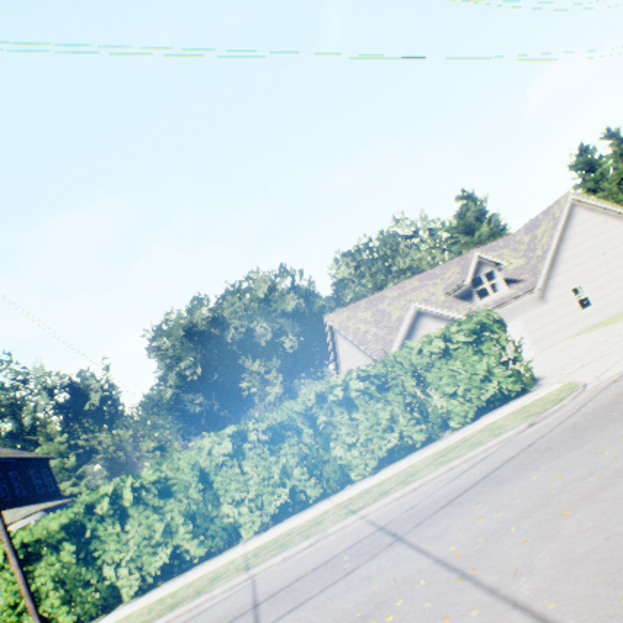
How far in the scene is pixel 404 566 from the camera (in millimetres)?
6467

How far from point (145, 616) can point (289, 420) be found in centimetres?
632

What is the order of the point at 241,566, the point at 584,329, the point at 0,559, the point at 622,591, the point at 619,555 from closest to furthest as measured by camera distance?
the point at 622,591 < the point at 619,555 < the point at 241,566 < the point at 0,559 < the point at 584,329

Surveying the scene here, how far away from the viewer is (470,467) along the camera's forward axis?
10.2m

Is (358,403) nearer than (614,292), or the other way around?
(358,403)

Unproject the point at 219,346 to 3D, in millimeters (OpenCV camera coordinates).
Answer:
(-12902, 5165, 63812)

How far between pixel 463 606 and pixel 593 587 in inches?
50.4

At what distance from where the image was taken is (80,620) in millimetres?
12407

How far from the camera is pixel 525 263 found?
3096 cm

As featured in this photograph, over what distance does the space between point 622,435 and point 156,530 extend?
36.6 ft

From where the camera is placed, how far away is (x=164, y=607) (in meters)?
9.49

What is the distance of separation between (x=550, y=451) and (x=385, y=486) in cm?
412

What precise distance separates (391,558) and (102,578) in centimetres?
930

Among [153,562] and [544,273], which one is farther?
[544,273]

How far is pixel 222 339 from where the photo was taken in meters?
65.8

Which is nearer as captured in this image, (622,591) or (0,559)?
(622,591)

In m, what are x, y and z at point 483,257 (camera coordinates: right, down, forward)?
(9.83, -2.90, 28.34)

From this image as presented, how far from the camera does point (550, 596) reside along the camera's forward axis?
14.3ft

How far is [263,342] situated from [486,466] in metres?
60.2

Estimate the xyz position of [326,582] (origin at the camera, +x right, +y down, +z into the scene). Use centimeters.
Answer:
(23, 442, 715)

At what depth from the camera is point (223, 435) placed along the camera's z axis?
44.0 ft

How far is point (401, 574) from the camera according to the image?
6.26 meters

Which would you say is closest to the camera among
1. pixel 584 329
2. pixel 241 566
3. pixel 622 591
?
pixel 622 591
